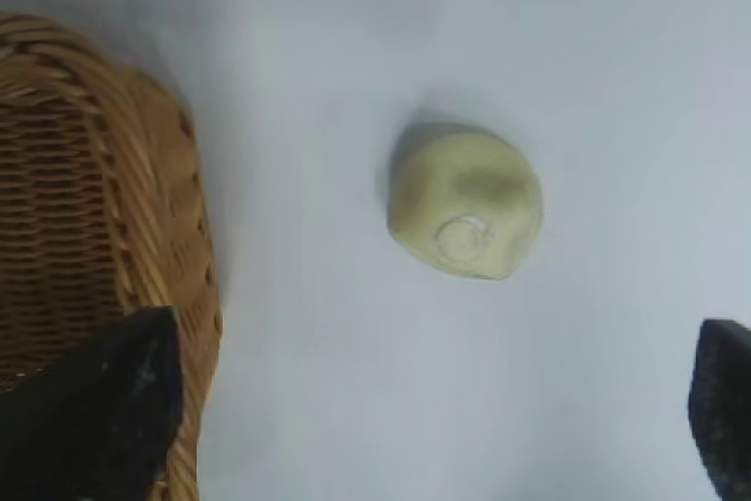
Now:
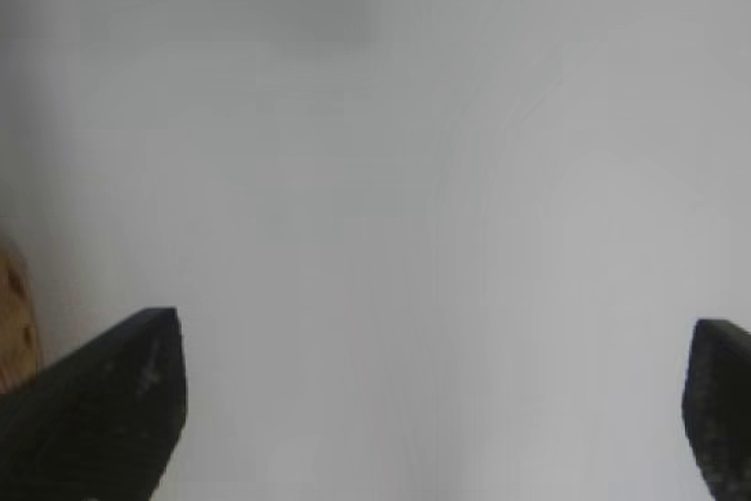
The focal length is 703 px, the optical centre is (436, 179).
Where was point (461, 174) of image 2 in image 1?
[615, 53]
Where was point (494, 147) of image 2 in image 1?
[653, 25]
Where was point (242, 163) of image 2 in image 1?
[396, 39]
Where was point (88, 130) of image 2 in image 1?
[256, 5]
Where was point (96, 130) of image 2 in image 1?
[263, 5]
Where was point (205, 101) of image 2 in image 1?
out of view
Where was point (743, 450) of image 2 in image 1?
on the gripper
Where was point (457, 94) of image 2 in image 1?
out of view
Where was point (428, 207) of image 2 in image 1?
[579, 87]
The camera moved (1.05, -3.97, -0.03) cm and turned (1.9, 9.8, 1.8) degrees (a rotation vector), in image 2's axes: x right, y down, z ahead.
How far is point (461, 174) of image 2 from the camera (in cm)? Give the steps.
In image 1: (615, 53)
Lens distortion: small
With the camera's turn undone = (615, 53) rotated by (-1.9, -9.8, -1.8) degrees = (487, 77)
Shift in y = 77 - 174 = -97 px
Pixels from centre = 77 - 179 = -102 px
Depth = (focal length * move down - pixels from centre * move ahead) / shift = (703 * (-3.97) - (-102) * (-0.03)) / (-97) = (-2790.91 - 3.06) / (-97) = -2793.97 / (-97) = 28.8 cm
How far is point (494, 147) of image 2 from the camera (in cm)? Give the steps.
In image 1: (653, 25)
Lens distortion: small
With the camera's turn undone = (653, 25) rotated by (-1.9, -9.8, -1.8) degrees = (521, 50)
Shift in y = 50 - 147 = -97 px
Pixels from centre = 50 - 179 = -129 px
Depth = (focal length * move down - pixels from centre * move ahead) / shift = (703 * (-3.97) - (-129) * (-0.03)) / (-97) = (-2790.91 - 3.87) / (-97) = -2794.78 / (-97) = 28.8 cm
